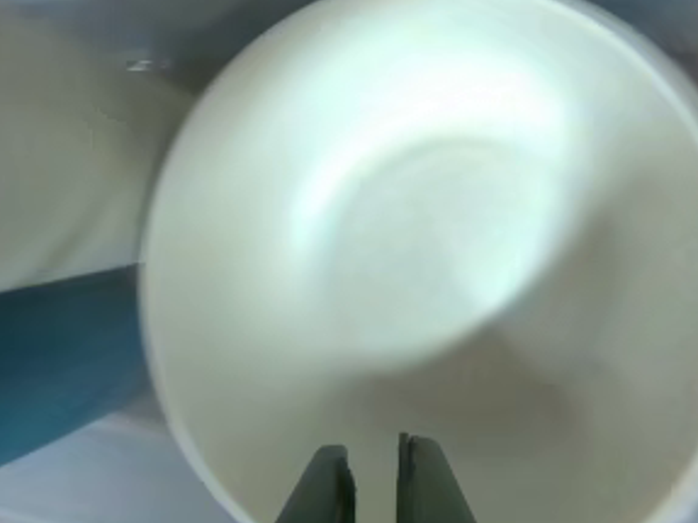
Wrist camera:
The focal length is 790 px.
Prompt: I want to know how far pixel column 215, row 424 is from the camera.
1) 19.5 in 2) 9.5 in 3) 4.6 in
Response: 2)

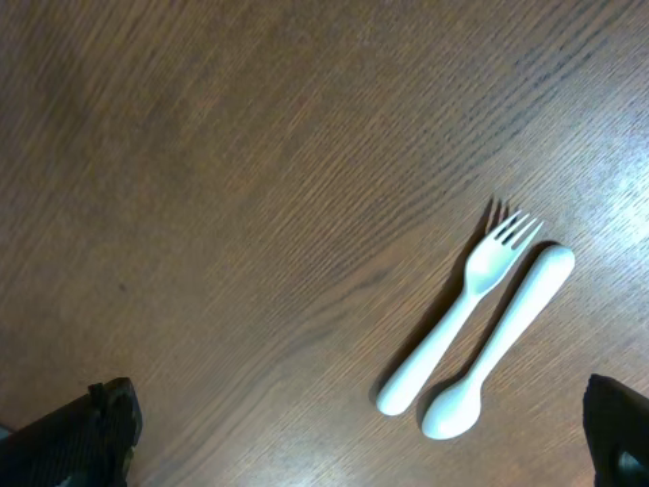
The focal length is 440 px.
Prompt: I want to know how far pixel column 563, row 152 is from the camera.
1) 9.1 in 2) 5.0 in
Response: 1)

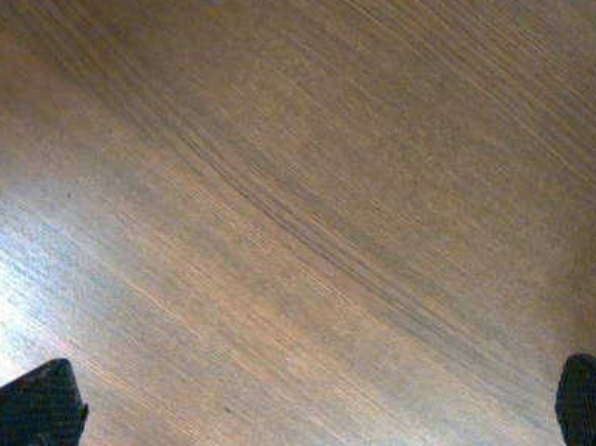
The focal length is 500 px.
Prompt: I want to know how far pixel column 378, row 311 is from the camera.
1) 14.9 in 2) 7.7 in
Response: 1)

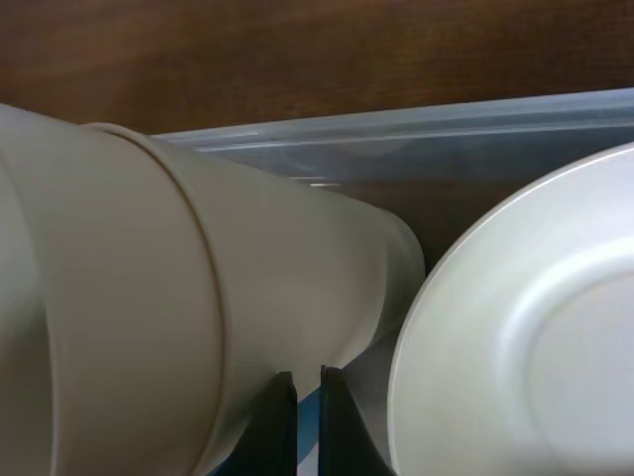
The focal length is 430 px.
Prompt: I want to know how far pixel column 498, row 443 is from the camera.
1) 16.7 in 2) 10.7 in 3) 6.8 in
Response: 3)

